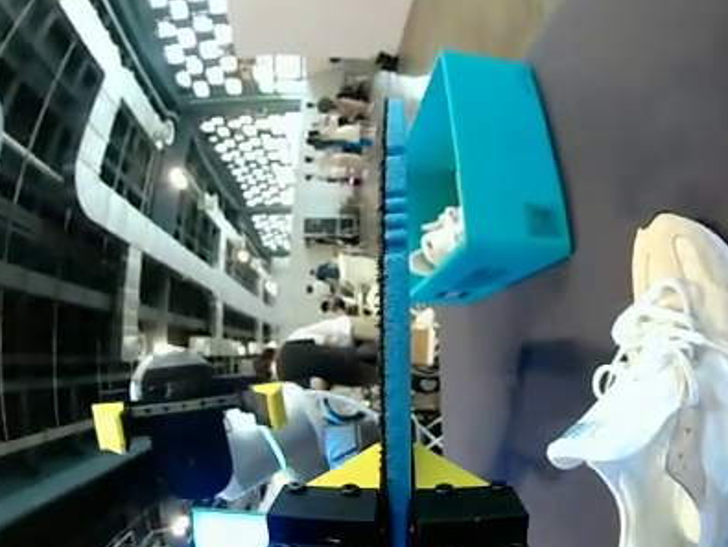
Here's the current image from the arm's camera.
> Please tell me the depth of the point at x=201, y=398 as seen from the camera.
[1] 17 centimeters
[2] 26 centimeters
2
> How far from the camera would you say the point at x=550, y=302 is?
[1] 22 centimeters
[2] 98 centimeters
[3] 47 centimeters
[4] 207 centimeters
3
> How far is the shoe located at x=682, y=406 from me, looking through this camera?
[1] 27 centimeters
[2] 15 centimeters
2
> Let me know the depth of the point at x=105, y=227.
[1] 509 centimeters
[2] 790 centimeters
1
